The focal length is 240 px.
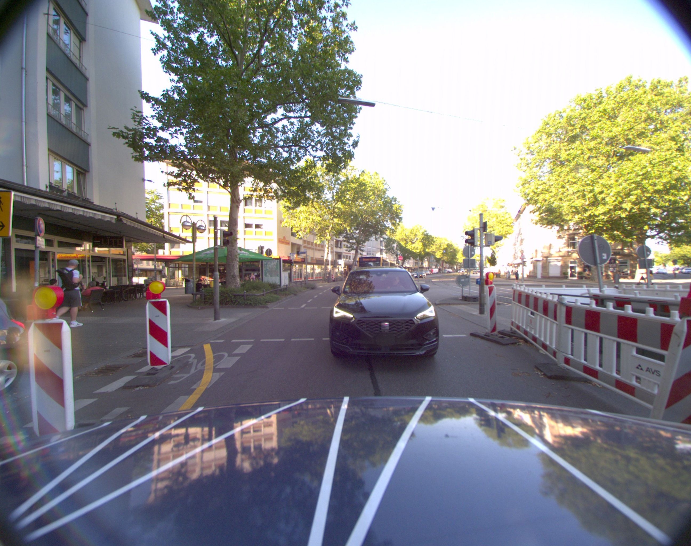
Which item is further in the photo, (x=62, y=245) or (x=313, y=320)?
(x=62, y=245)

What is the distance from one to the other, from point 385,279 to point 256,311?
22.3ft

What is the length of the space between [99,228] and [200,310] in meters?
5.79

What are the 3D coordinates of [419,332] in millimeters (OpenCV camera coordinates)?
(1093, 847, 3645)

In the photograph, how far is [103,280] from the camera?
595 inches

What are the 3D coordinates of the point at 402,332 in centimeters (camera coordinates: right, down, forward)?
(81, 81, 349)

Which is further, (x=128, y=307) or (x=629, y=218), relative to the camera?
(x=629, y=218)

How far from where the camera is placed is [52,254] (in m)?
9.85

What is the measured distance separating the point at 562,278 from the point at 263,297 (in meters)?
47.9

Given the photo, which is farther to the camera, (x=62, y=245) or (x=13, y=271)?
(x=62, y=245)

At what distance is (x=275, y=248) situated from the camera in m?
32.4

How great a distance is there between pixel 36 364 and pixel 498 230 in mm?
58792

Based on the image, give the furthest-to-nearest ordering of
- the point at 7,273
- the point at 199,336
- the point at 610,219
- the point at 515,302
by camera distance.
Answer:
1. the point at 610,219
2. the point at 7,273
3. the point at 199,336
4. the point at 515,302

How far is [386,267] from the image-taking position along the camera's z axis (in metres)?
28.2

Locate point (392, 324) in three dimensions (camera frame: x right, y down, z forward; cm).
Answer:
(66, 70, 351)

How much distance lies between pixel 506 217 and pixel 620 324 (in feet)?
185

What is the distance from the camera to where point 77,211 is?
295 inches

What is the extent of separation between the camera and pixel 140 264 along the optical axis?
24.8m

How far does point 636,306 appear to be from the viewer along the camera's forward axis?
4.95 metres

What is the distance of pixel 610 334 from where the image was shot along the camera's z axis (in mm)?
2676

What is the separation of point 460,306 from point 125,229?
1528cm

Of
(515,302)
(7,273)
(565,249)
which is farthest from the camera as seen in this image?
(565,249)

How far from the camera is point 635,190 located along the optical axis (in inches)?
887
